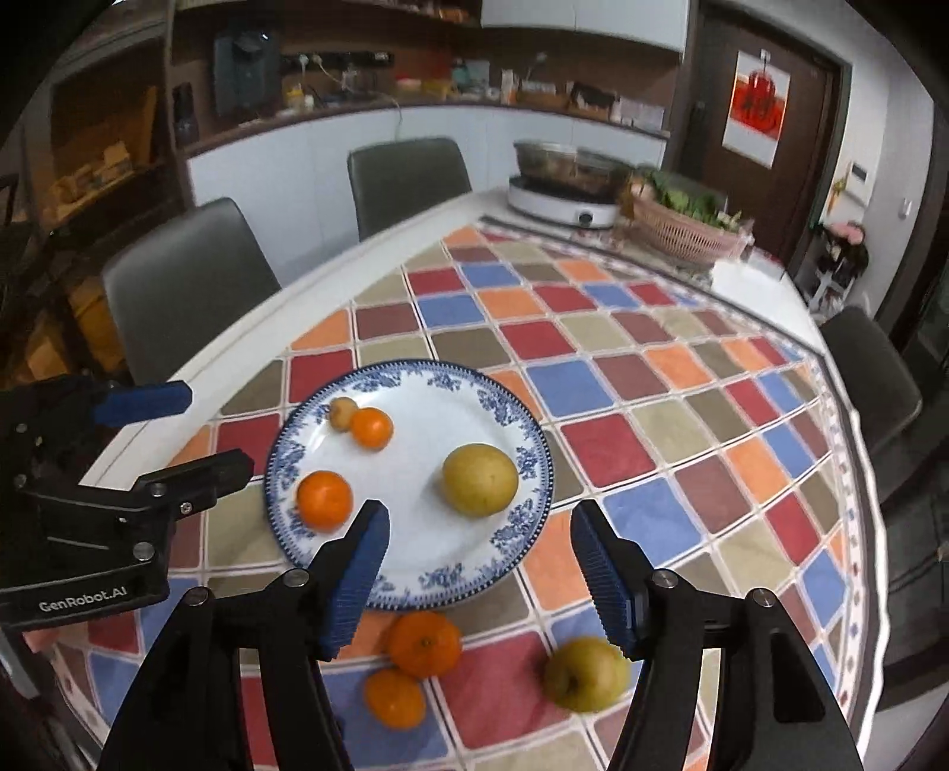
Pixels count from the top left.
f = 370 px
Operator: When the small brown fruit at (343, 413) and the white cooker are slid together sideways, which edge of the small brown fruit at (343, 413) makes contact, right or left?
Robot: right
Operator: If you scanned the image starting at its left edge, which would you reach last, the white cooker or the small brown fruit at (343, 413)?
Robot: the white cooker
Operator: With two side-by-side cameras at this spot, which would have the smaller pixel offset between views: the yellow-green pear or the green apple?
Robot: the yellow-green pear
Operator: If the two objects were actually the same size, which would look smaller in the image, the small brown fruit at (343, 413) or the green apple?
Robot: the small brown fruit
